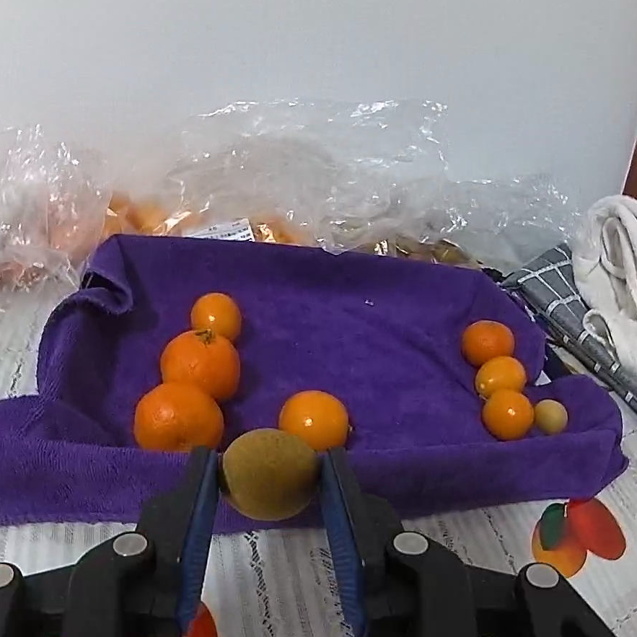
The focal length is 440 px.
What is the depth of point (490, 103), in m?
0.41
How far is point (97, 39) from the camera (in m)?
0.32
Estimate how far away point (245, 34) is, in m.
0.34
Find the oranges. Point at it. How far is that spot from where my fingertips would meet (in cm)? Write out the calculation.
Where the fingertips would meet: pixel (267, 463), depth ~ 13.1 cm
Oranges: pixel (179, 418), depth ~ 18.5 cm
Ahead = object depth - fingertip depth = 18.5 - 13.1 = 5.4 cm
Right of the fingertips ~ -3.7 cm
Down from the fingertips ~ -0.5 cm
Distance = sqrt(ahead**2 + right**2 + down**2) = sqrt(5.4**2 + (-3.7)**2 + (-0.5)**2) = 6.6 cm
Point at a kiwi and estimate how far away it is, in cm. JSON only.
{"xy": [268, 473], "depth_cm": 11.2}
